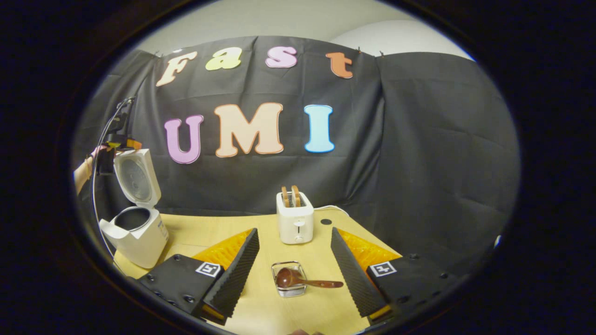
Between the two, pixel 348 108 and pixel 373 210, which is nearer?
pixel 348 108

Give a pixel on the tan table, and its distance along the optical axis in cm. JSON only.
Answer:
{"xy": [200, 230], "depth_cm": 53.6}

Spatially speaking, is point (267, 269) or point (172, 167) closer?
point (267, 269)

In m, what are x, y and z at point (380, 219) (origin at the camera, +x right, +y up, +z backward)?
(0.581, -0.390, -0.898)

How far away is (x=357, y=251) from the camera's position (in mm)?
95

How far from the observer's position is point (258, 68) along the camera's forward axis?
649mm

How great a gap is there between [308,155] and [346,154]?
22.0 centimetres

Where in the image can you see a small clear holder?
(288, 291)

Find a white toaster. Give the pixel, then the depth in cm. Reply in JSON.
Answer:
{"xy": [294, 217], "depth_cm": 48.8}

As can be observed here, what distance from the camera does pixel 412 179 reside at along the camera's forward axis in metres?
0.667

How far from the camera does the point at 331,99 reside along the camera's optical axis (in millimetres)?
772

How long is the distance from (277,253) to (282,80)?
95.9cm

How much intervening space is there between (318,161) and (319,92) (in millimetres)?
467

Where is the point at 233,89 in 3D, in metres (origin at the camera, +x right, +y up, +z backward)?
(-0.362, 0.514, -0.645)

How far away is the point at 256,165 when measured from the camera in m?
0.795

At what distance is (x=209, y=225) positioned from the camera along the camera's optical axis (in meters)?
0.596

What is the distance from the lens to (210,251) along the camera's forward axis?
0.087 meters

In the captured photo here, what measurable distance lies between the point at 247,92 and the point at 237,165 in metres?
0.466

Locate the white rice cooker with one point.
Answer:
[135, 235]

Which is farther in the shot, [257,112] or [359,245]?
[257,112]

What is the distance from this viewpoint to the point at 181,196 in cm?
72.6
